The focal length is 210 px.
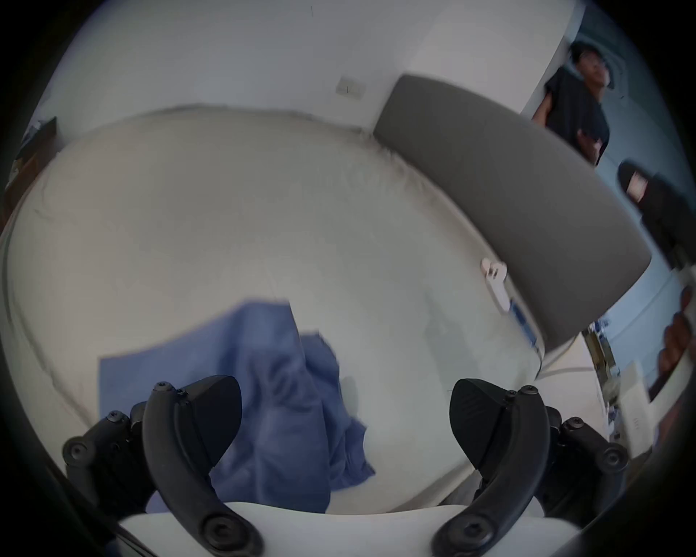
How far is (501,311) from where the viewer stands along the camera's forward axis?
43.4 centimetres

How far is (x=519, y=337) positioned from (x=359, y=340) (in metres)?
0.473

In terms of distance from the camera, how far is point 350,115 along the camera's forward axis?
3.318ft

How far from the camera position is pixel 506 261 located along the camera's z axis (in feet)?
1.873

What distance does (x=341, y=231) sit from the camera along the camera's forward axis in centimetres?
36.1

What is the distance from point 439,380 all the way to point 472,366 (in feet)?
0.292

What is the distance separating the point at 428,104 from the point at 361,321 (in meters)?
1.077

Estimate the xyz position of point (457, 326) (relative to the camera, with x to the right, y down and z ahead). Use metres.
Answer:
(0.196, 0.085, 0.332)

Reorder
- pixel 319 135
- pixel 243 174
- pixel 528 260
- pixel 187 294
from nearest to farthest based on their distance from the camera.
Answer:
pixel 187 294
pixel 243 174
pixel 528 260
pixel 319 135

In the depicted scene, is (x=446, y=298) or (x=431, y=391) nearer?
(x=431, y=391)

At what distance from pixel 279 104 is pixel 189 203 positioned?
1017 mm

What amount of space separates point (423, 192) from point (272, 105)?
940mm

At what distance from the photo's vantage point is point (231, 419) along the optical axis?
70 millimetres

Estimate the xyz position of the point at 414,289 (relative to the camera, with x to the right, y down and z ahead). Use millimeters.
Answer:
(113, 17, 343)

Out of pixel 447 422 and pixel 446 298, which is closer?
pixel 447 422

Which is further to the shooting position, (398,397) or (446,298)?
(446,298)

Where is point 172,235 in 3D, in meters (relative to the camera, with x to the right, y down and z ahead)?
(-0.248, -0.063, 0.217)

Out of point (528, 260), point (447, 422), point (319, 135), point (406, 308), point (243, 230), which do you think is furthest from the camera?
point (319, 135)

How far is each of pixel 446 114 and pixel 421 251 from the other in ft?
2.486

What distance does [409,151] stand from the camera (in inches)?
34.83

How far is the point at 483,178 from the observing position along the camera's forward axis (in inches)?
23.33

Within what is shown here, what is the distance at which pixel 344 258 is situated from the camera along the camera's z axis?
0.322m

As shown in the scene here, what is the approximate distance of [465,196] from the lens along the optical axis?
0.674 metres
